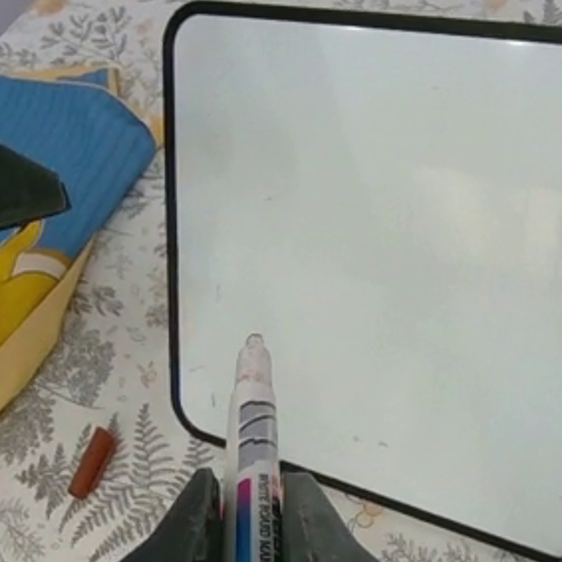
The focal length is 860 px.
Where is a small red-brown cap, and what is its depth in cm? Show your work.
Location: (92, 461)
Endpoints: (76, 498), (110, 428)
Apparent size = √((110 - 76)² + (498 - 428)²) = 78 px
Actual size ≈ 4.4 cm
Depth = focal length × actual size / apparent size = 860 × 4.4 / 78 = 48.5 cm
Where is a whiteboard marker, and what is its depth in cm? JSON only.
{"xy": [253, 423], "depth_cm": 16.7}
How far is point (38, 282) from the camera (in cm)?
56.1
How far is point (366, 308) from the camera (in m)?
0.366
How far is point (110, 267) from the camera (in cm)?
57.4
